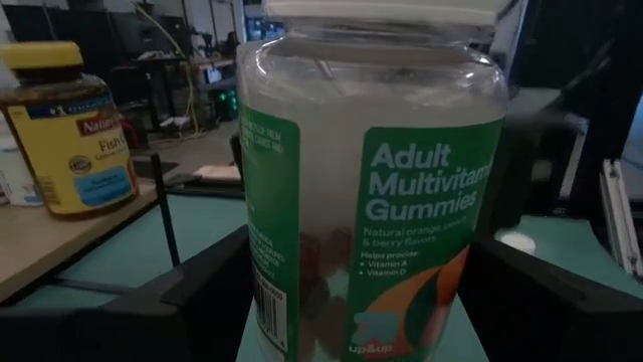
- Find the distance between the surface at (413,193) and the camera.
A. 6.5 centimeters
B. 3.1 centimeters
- A
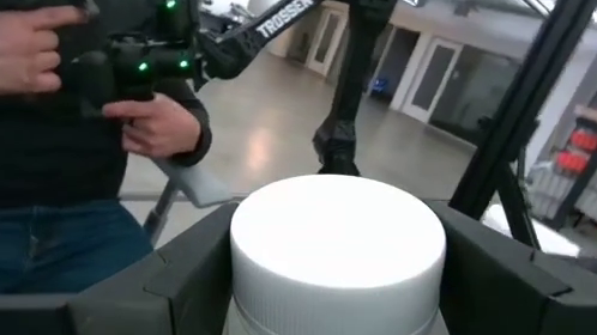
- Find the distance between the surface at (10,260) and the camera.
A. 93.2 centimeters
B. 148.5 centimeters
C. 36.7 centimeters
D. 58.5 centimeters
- D
